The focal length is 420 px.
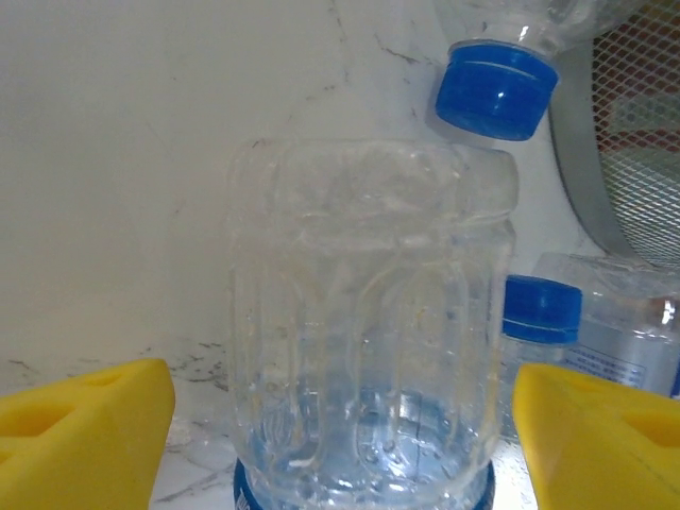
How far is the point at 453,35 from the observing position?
0.440ft

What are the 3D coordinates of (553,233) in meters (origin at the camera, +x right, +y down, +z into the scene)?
(0.094, -0.009, 0.181)

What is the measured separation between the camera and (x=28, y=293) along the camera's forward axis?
0.297 ft

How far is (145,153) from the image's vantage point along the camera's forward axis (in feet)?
0.317

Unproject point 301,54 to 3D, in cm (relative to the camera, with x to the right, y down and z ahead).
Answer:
(-1.0, -5.3, 11.1)

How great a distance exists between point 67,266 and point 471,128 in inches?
4.51

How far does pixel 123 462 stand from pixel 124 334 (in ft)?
0.113

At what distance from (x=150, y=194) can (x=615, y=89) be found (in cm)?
15.2

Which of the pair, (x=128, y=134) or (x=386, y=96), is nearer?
(x=128, y=134)

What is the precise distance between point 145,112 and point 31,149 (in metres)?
0.024

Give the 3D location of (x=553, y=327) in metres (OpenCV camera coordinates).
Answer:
(0.068, 0.024, 0.130)

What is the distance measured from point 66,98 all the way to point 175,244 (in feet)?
0.128

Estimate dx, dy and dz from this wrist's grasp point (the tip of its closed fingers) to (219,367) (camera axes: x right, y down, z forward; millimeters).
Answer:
(-34, 2, 21)

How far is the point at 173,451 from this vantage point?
0.374 feet

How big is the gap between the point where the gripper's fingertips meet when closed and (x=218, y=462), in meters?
0.055

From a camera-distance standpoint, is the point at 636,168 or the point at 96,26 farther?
the point at 636,168

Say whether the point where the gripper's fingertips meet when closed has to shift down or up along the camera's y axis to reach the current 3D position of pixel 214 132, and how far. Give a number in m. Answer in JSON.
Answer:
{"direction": "up", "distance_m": 0.060}

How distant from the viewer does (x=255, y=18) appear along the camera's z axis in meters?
0.103

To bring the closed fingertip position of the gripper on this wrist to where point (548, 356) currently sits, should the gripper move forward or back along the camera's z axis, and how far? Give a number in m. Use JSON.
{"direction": "forward", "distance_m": 0.040}

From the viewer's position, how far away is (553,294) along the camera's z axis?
0.130 metres

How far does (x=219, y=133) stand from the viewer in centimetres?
10.4

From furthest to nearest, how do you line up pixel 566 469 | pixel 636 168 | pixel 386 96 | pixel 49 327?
pixel 636 168
pixel 386 96
pixel 49 327
pixel 566 469

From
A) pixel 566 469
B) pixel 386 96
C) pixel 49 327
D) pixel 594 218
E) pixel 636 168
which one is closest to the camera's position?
pixel 566 469

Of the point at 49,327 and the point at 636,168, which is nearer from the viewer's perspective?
the point at 49,327

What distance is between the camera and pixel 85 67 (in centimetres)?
8.8

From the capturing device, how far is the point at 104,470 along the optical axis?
0.070 m

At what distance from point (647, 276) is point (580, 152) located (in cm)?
5.2
